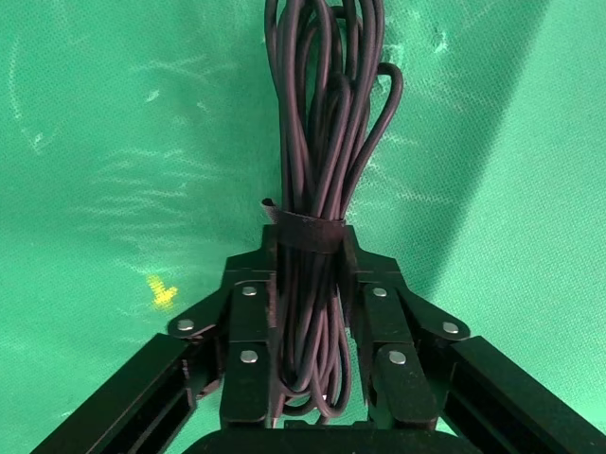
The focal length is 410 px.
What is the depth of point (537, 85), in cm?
16.1
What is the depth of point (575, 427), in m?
0.078
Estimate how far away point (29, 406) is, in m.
0.184
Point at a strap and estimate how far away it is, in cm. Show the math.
Position in the image: (311, 234)
Endpoints: (271, 220), (341, 240)
Size in the image = sqrt((341 - 271)^2 + (240 - 220)^2) = 73 px
True size: about 2.6 cm
Distance from the camera = focal length * true size / size in the image = 410 * 2.6 / 73 = 14.6 cm
